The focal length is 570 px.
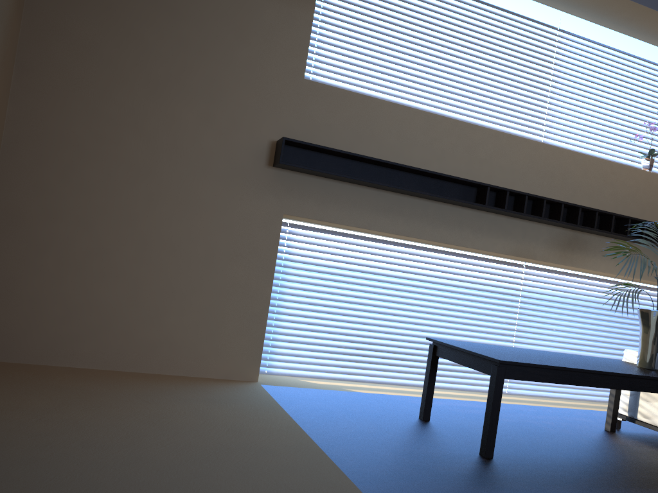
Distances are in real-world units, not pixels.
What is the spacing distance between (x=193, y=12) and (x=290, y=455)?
11.1ft

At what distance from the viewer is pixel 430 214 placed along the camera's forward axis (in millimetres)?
5163

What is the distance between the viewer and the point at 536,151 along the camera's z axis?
5.53 meters

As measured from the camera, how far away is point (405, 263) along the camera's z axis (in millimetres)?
5493

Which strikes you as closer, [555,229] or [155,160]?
[155,160]

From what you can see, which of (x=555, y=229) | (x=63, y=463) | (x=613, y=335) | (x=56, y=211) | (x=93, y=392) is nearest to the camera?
(x=63, y=463)

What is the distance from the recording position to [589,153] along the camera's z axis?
6.20m

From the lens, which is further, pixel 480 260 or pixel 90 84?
pixel 480 260

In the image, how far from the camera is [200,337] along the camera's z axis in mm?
4507

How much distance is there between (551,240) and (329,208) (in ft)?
7.66

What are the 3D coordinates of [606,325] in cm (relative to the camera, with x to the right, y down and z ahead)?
(308, 71, 633)

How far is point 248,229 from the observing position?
181 inches

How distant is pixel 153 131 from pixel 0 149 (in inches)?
41.2

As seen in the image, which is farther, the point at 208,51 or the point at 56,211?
the point at 208,51

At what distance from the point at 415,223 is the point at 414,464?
248 cm

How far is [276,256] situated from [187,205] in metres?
0.81

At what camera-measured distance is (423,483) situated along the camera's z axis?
2838 millimetres

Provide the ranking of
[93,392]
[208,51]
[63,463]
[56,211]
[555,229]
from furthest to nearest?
[555,229]
[208,51]
[56,211]
[93,392]
[63,463]

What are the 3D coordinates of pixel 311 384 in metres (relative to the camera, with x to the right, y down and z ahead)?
(-0.15, 1.06, 4.91)

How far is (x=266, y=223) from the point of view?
466 centimetres

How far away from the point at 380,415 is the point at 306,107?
8.33ft

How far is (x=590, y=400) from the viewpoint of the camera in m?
6.28

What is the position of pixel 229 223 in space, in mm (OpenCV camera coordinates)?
(-794, -303, 4554)
